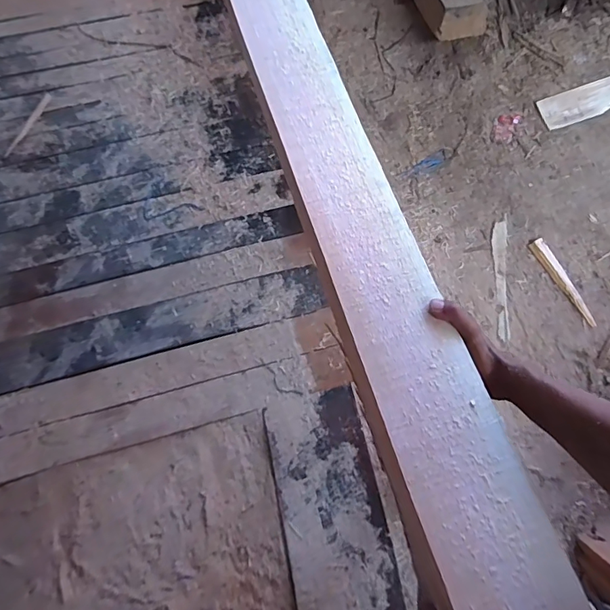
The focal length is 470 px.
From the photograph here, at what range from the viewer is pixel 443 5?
156.1cm

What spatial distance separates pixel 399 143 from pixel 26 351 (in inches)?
57.05

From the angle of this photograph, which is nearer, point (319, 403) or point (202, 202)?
point (319, 403)

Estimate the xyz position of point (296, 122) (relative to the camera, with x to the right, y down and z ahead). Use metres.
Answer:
(-0.012, -0.273, 0.670)

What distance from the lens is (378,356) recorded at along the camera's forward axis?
551 mm

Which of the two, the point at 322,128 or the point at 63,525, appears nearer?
the point at 322,128

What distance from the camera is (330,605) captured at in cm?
129.1

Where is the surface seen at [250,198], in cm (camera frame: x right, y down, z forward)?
(-19.3, -39.7, 171.0)

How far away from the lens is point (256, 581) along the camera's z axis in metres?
1.363

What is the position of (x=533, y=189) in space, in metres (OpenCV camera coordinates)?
(0.828, -0.415, 1.552)

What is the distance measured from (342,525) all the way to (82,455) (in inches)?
29.74

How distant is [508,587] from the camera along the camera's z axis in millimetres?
467

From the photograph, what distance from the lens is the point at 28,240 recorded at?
1755 mm

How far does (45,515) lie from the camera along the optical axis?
146.1 centimetres

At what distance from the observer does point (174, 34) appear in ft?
6.634

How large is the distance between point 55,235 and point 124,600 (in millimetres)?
1138

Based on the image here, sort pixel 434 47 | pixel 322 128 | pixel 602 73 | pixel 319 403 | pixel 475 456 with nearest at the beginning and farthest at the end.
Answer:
pixel 475 456
pixel 322 128
pixel 319 403
pixel 602 73
pixel 434 47

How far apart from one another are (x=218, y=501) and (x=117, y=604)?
332mm

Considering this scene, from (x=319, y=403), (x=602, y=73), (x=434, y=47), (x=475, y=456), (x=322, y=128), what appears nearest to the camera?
(x=475, y=456)

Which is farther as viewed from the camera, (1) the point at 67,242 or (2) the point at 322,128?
(1) the point at 67,242

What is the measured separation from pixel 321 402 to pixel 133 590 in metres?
0.667

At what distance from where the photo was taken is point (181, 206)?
1729mm

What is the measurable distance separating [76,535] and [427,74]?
1.968 metres
